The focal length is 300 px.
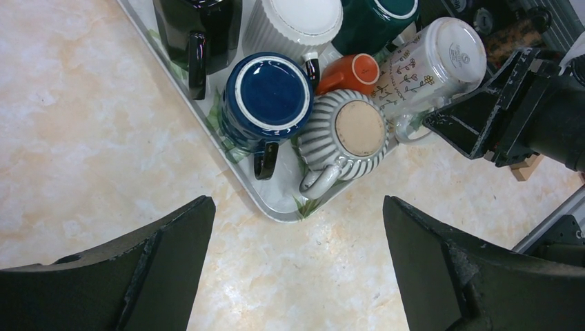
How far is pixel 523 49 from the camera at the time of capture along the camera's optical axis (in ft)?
0.759

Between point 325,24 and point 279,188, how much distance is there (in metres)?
0.183

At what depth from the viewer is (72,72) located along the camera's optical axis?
30.1cm

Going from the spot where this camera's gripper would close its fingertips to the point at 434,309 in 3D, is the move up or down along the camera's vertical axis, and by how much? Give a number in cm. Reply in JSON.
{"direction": "down", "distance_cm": 2.7}

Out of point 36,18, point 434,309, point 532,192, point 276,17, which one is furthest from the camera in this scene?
point 532,192

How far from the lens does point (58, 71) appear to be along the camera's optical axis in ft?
0.975

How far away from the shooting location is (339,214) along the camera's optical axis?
1.246 ft

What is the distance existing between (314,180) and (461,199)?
0.258 meters

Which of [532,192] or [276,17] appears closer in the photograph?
[276,17]

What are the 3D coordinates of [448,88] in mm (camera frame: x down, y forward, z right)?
(-81, 310, 158)

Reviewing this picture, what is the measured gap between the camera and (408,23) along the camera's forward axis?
0.344 m

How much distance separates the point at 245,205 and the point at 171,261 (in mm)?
243

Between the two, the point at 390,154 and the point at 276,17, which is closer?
the point at 276,17

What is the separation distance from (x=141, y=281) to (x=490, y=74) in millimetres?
498

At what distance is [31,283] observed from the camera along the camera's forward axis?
0.048 metres

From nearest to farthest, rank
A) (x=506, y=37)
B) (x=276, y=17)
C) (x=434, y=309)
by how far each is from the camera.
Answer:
(x=434, y=309) → (x=276, y=17) → (x=506, y=37)

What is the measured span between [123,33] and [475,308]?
386 mm

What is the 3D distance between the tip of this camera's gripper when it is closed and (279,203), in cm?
20.5

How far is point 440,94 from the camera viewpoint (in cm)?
31.7

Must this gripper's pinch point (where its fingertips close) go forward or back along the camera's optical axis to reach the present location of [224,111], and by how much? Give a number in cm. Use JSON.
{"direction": "forward", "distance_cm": 13.7}

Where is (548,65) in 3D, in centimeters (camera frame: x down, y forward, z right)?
(-7.4, 21.7, 18.5)

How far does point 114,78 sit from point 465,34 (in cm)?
38.2

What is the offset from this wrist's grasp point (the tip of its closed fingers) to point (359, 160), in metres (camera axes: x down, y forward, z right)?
(-0.025, 0.160, 0.065)

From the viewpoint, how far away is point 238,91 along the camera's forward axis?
261mm

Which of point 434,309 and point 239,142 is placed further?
point 239,142

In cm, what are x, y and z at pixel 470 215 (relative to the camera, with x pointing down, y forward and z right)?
(7.6, 45.2, 26.5)

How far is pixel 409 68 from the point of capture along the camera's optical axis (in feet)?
1.074
